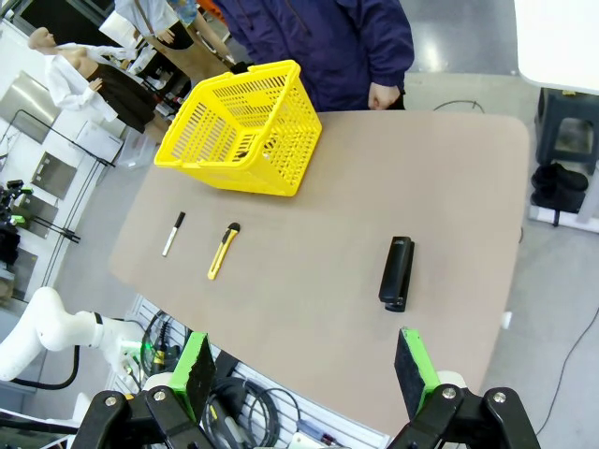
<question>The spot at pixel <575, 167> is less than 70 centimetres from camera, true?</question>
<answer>no</answer>
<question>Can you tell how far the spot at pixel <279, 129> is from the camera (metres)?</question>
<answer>It's 0.618 metres away.</answer>
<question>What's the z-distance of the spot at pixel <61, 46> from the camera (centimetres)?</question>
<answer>Roughly 163.7 centimetres from the viewpoint.</answer>
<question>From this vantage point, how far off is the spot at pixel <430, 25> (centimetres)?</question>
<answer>It's roughly 195.7 centimetres from the lens.</answer>
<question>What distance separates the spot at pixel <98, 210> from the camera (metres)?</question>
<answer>The spot at pixel <98, 210> sits about 3.526 metres away.</answer>
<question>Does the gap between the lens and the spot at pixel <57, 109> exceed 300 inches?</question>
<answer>no</answer>
